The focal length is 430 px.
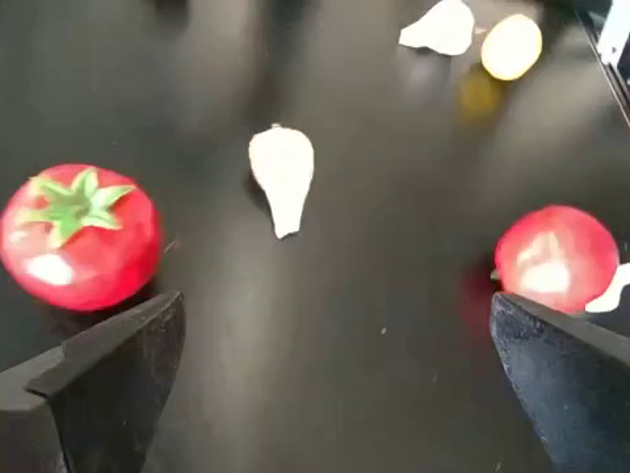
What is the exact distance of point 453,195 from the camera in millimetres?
329

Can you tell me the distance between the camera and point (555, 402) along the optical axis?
8.3cm

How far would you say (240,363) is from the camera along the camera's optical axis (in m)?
0.226

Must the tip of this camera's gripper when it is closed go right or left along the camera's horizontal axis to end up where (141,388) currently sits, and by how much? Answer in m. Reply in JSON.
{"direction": "left", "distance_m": 0.041}

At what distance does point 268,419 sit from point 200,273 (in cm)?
8.8

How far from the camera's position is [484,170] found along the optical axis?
0.352 meters

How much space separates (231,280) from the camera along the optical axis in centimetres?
24.6

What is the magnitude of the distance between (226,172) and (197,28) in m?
0.144

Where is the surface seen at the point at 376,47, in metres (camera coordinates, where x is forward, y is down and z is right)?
(0.392, -0.173, 0.056)

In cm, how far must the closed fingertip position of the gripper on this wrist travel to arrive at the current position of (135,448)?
5.5

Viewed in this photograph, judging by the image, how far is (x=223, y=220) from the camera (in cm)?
26.4

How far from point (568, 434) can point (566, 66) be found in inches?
19.83

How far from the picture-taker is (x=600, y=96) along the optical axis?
1.507 feet

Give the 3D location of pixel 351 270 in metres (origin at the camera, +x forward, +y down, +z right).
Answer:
(0.272, 0.021, 0.023)

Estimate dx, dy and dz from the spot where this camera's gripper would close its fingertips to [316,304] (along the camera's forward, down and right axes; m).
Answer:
(0.145, 0.021, -0.006)

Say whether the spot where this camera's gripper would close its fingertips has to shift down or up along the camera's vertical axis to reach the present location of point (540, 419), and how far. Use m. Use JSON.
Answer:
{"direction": "down", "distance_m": 0.018}

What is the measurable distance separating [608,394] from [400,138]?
29.2 centimetres

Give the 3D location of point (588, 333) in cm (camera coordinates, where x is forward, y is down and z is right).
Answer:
(8.0, 1.8, 5.1)

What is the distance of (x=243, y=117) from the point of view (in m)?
0.309

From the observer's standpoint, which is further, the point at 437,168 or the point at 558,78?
the point at 558,78

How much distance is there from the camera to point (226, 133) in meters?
0.297

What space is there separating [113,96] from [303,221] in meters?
0.156

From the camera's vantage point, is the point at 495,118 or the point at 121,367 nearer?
the point at 121,367

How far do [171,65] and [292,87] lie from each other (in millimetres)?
92

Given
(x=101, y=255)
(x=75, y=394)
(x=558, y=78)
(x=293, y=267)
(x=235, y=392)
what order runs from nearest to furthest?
(x=75, y=394), (x=101, y=255), (x=235, y=392), (x=293, y=267), (x=558, y=78)

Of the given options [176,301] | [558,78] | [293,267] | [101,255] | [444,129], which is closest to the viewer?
[176,301]

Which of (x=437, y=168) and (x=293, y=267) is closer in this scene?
(x=293, y=267)
